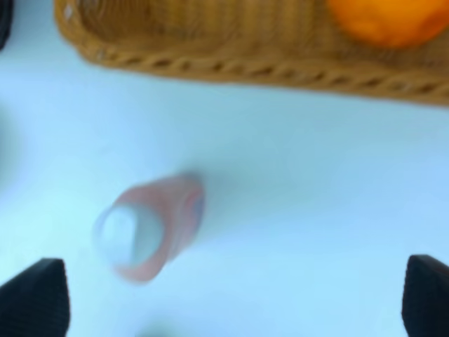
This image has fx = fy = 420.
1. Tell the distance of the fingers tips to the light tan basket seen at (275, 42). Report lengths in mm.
185
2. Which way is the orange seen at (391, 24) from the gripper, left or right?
right
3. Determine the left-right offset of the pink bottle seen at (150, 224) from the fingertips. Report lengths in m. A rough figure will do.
left by 0.04
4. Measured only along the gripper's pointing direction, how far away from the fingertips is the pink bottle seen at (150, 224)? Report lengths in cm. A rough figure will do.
7
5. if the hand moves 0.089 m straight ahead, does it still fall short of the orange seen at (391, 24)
Yes
